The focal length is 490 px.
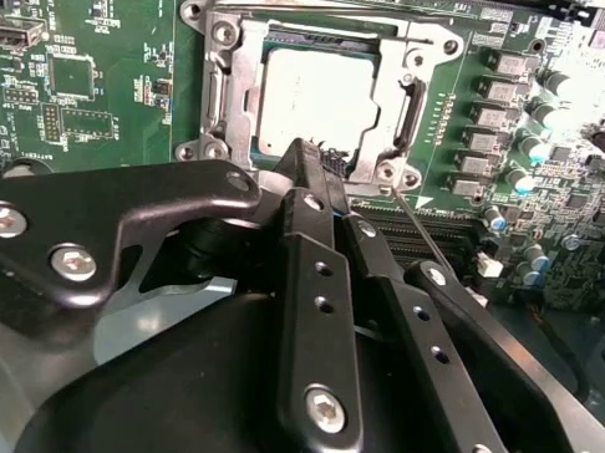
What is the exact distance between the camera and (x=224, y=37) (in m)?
0.17

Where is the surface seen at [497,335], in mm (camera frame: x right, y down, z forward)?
(40, 23, 106)

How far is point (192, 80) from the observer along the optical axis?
0.598 ft

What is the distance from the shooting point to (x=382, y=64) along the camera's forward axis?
17.5 centimetres

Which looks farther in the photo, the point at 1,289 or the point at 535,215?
the point at 535,215

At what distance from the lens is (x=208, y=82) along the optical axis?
178 millimetres

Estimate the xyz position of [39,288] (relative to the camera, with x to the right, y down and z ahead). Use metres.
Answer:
(-0.036, 0.008, 0.065)

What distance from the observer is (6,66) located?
0.578 ft

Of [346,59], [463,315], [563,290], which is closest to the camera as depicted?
[463,315]

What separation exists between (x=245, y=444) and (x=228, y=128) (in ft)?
0.46

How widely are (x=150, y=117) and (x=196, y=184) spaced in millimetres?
102

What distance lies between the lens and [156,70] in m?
0.18

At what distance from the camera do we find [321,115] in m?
0.18

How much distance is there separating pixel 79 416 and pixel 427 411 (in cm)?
4.9

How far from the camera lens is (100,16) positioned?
168 millimetres

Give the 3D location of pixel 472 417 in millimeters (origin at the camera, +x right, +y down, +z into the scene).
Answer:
(25, 28, 76)

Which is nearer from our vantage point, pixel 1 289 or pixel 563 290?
pixel 1 289

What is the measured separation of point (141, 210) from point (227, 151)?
0.355 feet

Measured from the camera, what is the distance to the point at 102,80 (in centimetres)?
18.1

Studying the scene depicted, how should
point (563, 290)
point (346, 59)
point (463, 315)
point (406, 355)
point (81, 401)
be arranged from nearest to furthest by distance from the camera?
1. point (81, 401)
2. point (406, 355)
3. point (463, 315)
4. point (346, 59)
5. point (563, 290)

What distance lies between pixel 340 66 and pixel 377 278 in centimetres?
9.7

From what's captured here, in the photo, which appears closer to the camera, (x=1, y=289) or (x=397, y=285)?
(x=1, y=289)

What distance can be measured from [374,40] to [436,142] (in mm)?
51
